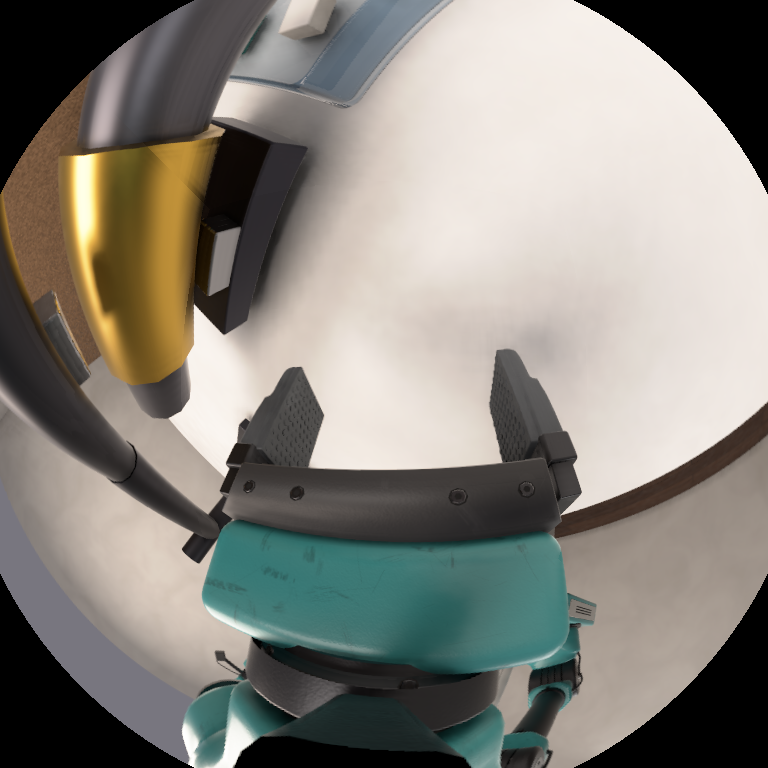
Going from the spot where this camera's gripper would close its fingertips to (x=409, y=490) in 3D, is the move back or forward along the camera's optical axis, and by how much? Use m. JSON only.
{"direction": "back", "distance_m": 0.070}

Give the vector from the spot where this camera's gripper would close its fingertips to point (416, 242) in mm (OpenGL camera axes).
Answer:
(11, 83, -2)

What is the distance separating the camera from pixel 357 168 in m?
0.11

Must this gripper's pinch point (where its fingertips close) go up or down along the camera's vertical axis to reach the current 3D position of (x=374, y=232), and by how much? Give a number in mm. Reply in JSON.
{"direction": "up", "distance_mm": 93}

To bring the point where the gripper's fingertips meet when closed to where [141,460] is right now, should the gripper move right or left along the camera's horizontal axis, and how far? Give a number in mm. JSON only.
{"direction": "left", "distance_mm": 188}

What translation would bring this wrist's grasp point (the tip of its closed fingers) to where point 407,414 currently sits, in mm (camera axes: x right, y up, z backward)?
(12, -25, -89)

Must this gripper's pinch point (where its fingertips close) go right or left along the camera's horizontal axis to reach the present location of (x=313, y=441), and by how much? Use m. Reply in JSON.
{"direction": "left", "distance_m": 0.046}

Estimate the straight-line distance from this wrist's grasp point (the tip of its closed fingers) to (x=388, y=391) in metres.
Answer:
0.08

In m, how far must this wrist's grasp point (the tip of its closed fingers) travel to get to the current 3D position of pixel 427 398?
0.07

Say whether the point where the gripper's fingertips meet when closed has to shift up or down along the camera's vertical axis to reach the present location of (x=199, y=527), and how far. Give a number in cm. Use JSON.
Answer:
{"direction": "down", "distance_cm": 17.6}

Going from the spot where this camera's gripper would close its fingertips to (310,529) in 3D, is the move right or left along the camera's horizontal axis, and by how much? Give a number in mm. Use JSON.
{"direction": "left", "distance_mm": 26}

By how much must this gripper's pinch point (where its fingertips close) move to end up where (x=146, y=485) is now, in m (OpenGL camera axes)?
(-0.191, -0.077, 0.003)

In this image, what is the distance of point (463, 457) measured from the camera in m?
0.23

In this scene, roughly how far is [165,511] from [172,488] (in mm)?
25

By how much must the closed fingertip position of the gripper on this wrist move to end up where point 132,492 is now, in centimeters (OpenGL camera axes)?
(-19.8, -8.0, 1.6)

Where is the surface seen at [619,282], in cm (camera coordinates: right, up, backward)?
(12.9, 5.6, -9.2)

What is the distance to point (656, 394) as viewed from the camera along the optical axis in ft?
0.36

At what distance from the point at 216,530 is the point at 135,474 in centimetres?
23.3

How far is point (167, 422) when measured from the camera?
5.350 ft
